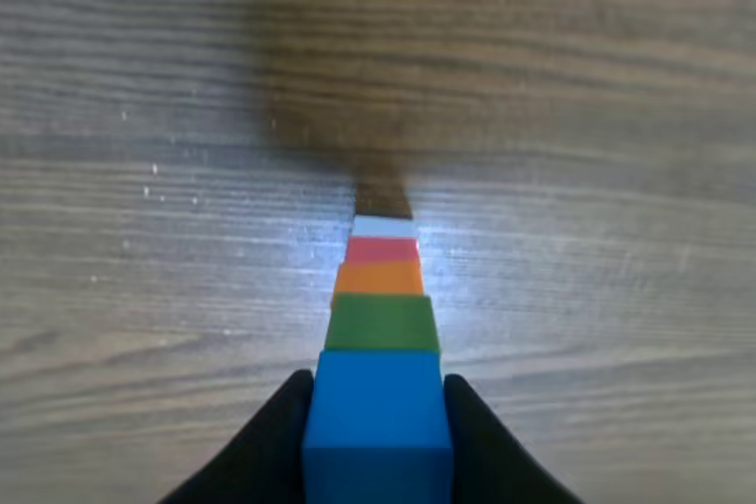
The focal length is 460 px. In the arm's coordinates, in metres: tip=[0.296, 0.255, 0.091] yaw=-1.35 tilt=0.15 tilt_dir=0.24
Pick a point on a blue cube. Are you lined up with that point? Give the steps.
Blue cube: at (375, 438)
Where the gripper would land: (377, 397)
Gap right in the image ≈ 0.001 m
Gap up in the image ≈ 0.009 m (measured parallel to the ground, though from here the point appears below the landing spot)
Image right, in the arm's axes = (cos(yaw), sin(yaw)) = (cos(-1.35), sin(-1.35)) = (0.219, -0.976)
Image up, in the arm's axes = (-sin(yaw), cos(yaw)) = (0.976, 0.219)
Move = gap right * image right + gap up * image up = 0.001 * (0.219, -0.976) + 0.009 * (0.976, 0.219) = (0.009, 0.001) m
Goal = tip + move = (0.296, 0.255) + (0.009, 0.001) = (0.305, 0.256) m
Distance to move = sqrt(0.009^2 + 0.001^2) = 0.009 m
Lined up (within 0.02 m)? 0.009 < 0.02, so yes
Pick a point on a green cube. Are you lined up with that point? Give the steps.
Green cube: at (380, 322)
Where the gripper would land: (377, 397)
Gap right in the image ≈ 0.000 m
Gap up in the image ≈ 0.011 m
Image right, in the arm's axes = (cos(yaw), sin(yaw)) = (cos(-1.35), sin(-1.35)) = (0.219, -0.976)
Image up, in the arm's axes = (-sin(yaw), cos(yaw)) = (0.976, 0.219)
Move = gap right * image right + gap up * image up = 0.000 * (0.219, -0.976) + 0.011 * (0.976, 0.219) = (0.011, 0.002) m
Goal = tip + move = (0.296, 0.255) + (0.011, 0.002) = (0.307, 0.257) m
Distance to move = sqrt(0.011^2 + 0.002^2) = 0.011 m
Lined up (within 0.02 m)? 0.011 < 0.02, so yes
